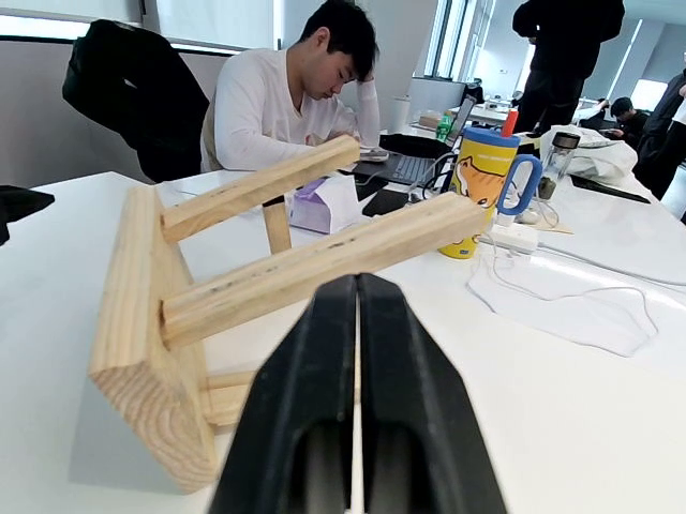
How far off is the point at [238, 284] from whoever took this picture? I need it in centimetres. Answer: 17.3 centimeters or so.
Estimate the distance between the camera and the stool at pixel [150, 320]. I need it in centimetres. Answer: Estimated at 15.2 centimeters.
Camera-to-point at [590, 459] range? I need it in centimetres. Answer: I'd estimate 28.0 centimeters.
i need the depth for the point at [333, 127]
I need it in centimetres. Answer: Its depth is about 118.2 centimeters.
